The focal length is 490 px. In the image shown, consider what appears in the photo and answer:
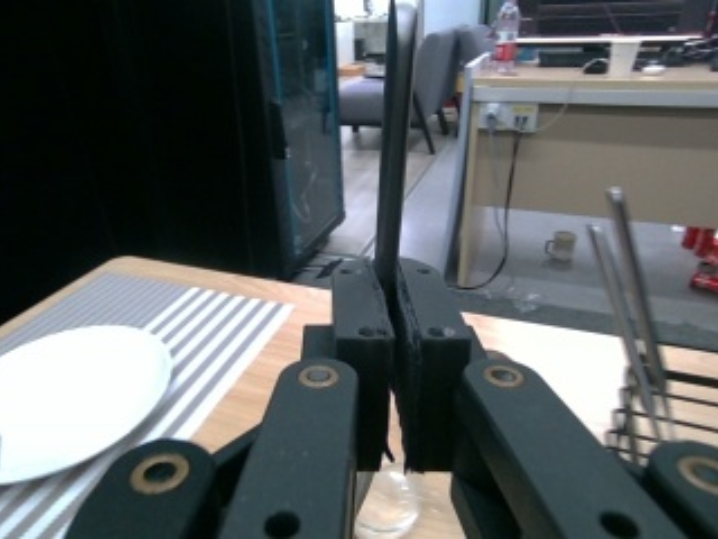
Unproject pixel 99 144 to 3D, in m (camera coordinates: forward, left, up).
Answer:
(1.418, 0.771, 0.371)

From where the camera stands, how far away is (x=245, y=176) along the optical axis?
1499 millimetres

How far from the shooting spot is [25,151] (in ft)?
3.961

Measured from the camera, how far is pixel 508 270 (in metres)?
1.940

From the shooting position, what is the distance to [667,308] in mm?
1688

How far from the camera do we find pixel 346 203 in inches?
103.33

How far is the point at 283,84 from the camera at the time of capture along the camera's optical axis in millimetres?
1602

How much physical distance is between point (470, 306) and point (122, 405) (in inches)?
56.07

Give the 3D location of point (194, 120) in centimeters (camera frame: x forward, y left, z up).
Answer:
(143.4, 49.2, 44.5)

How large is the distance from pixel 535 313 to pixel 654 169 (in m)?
0.563

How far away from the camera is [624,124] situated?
140.5 cm

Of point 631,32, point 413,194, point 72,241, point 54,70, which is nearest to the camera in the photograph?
point 54,70

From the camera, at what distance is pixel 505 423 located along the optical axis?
6.2 centimetres

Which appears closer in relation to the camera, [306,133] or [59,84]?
[59,84]

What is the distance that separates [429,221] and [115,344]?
6.612ft

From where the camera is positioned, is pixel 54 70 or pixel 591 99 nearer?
pixel 54 70

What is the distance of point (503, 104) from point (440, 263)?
62.3 cm
